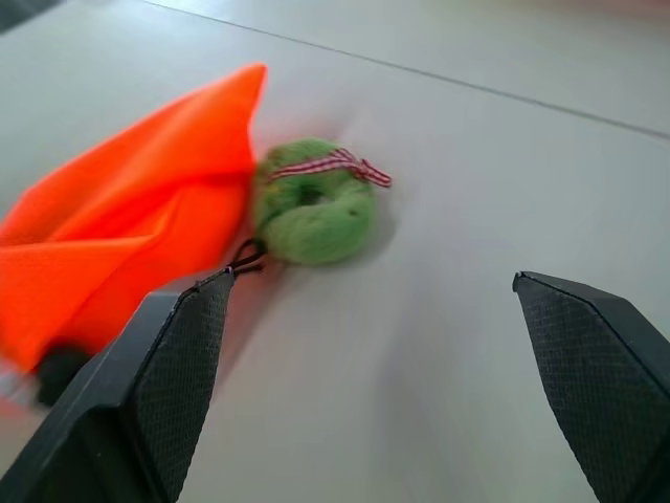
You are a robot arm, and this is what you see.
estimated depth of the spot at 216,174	19.2 centimetres.
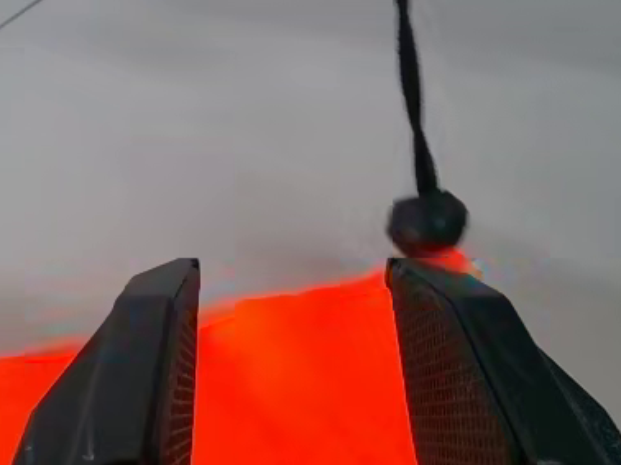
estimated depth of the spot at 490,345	7.2 centimetres.
